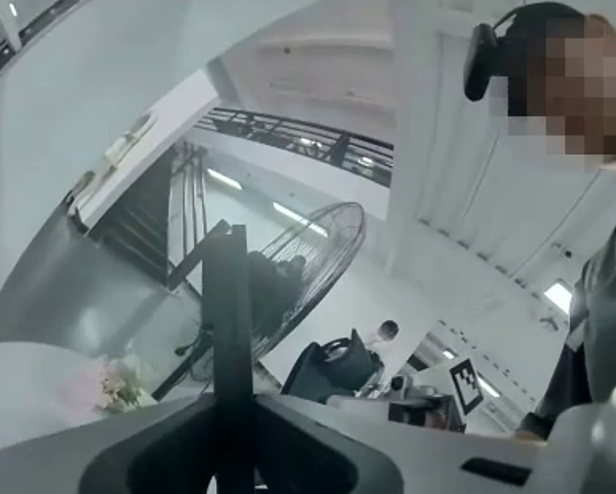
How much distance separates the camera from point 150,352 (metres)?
Roughly 2.300 m from the viewpoint.
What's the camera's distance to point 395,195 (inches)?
It's about 96.5 in away.
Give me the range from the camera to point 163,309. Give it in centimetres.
Roughly 259.0 cm.
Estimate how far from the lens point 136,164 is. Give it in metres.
1.927 m or so.
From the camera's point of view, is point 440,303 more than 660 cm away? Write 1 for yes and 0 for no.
0
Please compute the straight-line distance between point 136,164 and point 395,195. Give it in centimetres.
257.3 cm or so.
